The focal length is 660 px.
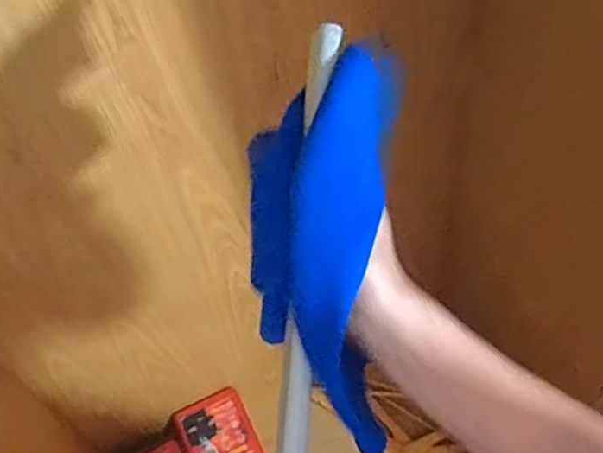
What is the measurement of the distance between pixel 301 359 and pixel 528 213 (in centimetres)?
76.1

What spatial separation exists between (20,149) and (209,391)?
26.63 inches

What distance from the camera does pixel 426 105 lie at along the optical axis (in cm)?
104.3

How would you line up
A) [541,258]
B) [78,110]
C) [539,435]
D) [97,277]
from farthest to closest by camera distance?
1. [541,258]
2. [97,277]
3. [78,110]
4. [539,435]

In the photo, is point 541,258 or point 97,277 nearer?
point 97,277

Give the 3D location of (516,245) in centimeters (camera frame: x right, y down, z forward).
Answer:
(36.2, 3.1, 109.1)

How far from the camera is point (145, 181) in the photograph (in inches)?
34.27

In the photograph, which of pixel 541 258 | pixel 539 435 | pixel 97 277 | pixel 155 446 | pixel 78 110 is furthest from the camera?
pixel 155 446

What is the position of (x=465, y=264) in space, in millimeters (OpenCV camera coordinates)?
(300, 70, 1189)

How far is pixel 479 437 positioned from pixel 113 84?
55.6 centimetres

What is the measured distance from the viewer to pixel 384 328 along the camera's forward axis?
37.5 centimetres

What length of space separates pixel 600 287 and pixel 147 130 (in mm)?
705

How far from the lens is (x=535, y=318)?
3.690ft

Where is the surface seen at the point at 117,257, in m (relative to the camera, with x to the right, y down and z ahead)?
(-0.258, 0.044, 0.946)

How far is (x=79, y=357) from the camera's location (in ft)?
3.519

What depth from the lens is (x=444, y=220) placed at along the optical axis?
1.175 meters

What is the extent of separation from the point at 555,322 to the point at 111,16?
833 mm

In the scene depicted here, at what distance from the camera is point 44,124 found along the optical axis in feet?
2.463

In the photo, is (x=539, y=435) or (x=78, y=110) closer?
(x=539, y=435)

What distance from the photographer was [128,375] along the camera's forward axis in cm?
117.1

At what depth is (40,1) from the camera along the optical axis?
2.112 ft

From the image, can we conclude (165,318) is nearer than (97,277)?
No

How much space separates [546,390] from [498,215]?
74.4 cm
